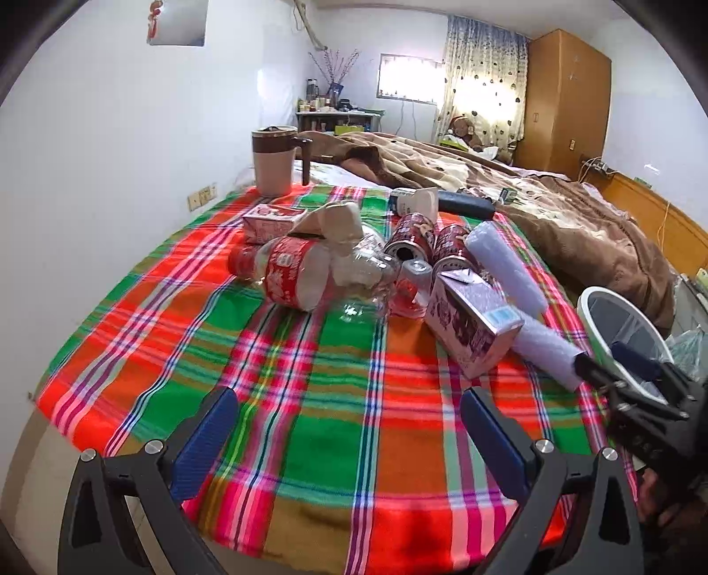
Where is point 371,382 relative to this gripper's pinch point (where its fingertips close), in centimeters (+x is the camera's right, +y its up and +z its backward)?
(1.4, -1.5, -5.1)

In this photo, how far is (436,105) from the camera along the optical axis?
2.00 m

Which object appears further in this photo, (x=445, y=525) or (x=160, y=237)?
(x=160, y=237)

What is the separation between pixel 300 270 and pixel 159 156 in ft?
4.10

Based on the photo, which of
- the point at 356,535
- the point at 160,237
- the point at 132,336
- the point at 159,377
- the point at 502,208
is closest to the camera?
the point at 356,535

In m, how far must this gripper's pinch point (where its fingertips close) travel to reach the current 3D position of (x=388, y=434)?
0.05

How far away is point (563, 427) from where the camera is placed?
14.8 centimetres

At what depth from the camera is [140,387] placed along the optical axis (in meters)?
0.15

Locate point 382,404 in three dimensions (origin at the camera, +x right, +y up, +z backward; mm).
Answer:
(21, -61, -169)

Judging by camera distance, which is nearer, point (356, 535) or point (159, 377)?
point (356, 535)

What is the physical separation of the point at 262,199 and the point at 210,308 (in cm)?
31.2

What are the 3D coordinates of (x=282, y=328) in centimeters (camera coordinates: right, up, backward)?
(-5.6, -1.5, -21.9)

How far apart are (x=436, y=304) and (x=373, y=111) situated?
2.74m

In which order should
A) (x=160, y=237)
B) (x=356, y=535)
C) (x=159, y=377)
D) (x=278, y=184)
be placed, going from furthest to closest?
(x=160, y=237) > (x=278, y=184) > (x=159, y=377) > (x=356, y=535)

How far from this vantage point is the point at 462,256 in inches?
9.19

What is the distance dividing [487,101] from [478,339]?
2900 mm

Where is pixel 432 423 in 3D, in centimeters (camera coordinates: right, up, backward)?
(5.2, -7.2, -15.9)

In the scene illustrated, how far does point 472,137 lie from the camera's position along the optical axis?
2.00m

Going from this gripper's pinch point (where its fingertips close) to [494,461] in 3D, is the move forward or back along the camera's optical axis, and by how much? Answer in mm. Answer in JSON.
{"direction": "back", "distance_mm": 58}

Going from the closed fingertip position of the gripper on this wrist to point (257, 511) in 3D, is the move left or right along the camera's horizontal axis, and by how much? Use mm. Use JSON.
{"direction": "left", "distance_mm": 49}

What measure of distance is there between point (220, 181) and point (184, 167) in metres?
0.32

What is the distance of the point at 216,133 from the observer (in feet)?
3.79

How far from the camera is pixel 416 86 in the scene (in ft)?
6.37

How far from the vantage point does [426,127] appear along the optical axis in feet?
7.17

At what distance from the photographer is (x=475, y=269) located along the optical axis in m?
0.23

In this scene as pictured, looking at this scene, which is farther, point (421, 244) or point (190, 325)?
point (421, 244)

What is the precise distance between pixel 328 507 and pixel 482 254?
234mm
